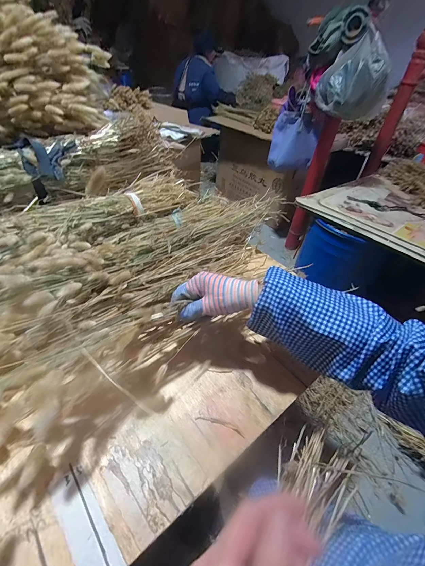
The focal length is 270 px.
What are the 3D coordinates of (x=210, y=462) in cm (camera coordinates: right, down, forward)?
(-0.2, 23.4, 34.8)

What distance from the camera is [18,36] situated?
616 millimetres

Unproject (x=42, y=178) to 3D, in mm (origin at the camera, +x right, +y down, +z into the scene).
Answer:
(-401, -247, 631)

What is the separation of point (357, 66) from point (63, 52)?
105.7cm

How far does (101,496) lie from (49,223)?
0.447m

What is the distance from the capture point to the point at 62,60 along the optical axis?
2.225 feet

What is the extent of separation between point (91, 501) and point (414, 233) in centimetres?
123.6

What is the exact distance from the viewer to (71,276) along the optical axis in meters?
0.451

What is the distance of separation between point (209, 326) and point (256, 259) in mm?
265

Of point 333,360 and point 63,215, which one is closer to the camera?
point 333,360

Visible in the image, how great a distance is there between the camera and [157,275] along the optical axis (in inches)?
21.23

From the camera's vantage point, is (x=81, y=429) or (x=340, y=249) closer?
(x=81, y=429)

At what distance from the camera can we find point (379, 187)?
1.458 meters

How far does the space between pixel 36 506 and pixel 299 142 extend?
1.644 m

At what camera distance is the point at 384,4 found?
1.003 meters

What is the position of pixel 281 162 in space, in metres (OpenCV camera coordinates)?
(0.395, -0.693, 1.534)

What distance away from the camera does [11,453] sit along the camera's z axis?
33.6cm

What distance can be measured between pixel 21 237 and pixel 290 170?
1.522m

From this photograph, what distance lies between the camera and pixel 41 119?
0.669 metres

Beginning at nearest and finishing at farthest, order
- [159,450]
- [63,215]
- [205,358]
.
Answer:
[159,450] → [205,358] → [63,215]

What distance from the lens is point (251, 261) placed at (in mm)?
682

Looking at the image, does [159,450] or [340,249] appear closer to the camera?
[159,450]

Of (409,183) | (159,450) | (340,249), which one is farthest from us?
(409,183)
